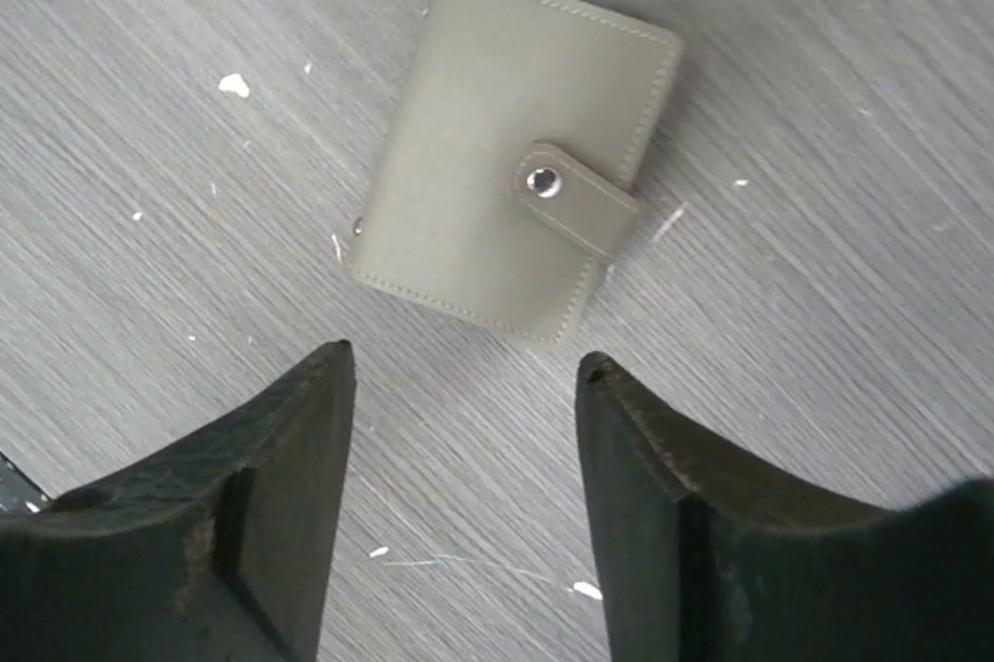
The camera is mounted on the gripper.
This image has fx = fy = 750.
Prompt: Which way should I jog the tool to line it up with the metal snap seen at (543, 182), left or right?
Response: right

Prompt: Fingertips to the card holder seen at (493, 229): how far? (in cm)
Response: approx. 9.2 centimetres

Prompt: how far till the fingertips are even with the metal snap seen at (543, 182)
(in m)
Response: approx. 0.084 metres

